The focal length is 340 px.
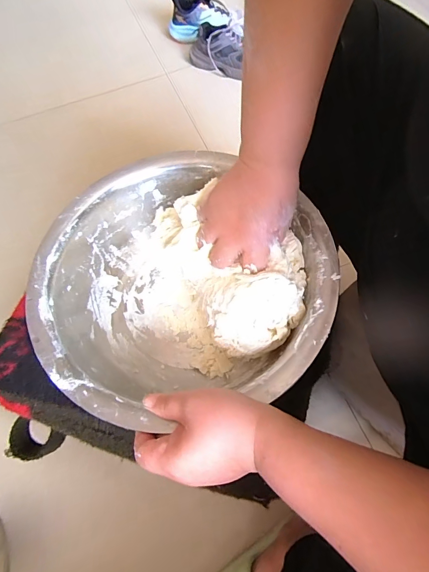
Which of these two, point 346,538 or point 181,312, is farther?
point 181,312

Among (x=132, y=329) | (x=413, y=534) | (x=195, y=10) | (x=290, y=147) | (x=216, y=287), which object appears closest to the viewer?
(x=413, y=534)

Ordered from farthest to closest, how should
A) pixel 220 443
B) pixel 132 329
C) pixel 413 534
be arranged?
1. pixel 132 329
2. pixel 220 443
3. pixel 413 534

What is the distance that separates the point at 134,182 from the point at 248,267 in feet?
0.62

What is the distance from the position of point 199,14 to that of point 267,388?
1200mm

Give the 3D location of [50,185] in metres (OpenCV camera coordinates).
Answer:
(-0.501, -0.308, 1.037)

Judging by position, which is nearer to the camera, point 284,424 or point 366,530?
point 366,530

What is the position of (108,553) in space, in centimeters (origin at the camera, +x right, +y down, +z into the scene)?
(-17.5, 44.1, 55.8)

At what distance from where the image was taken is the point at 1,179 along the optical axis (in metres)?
0.97

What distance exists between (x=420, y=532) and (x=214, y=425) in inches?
5.01

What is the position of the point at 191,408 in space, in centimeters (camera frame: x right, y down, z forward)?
(-1.7, 9.0, 25.0)

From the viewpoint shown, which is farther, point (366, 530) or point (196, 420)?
point (196, 420)

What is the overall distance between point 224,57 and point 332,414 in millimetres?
999

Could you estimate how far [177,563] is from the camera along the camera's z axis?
550mm

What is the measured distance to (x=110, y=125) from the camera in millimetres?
1054

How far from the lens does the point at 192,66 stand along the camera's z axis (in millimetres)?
1053

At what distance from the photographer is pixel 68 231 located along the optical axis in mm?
378

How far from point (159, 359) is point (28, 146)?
0.88 meters

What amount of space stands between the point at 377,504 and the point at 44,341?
0.29m

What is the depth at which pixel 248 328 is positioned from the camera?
315mm

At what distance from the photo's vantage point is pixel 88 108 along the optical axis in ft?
3.36

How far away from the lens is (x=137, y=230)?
0.45m

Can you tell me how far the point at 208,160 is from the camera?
0.40 m
